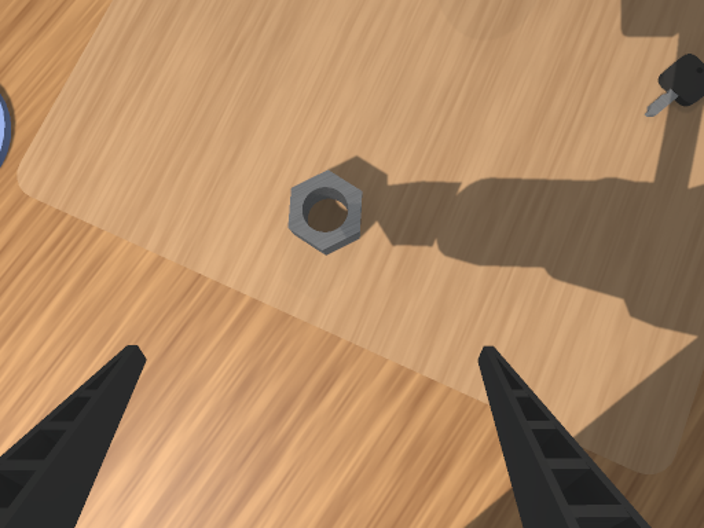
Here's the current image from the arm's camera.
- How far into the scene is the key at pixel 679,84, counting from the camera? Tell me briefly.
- The depth is 8.0in.
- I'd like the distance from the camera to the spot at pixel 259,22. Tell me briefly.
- 8.5in.
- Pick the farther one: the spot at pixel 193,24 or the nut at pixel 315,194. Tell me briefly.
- It's the spot at pixel 193,24.
